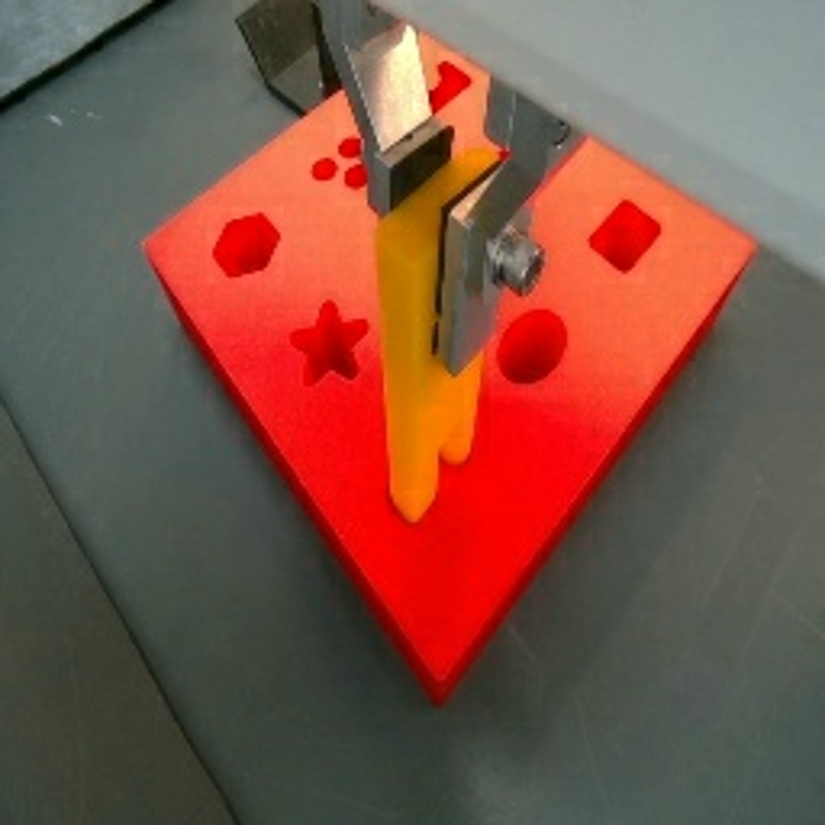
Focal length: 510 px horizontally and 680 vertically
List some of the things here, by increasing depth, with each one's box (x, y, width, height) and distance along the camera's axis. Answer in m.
red shape sorting board: [145, 97, 609, 606], 0.259 m
black metal bracket: [235, 0, 107, 116], 0.397 m

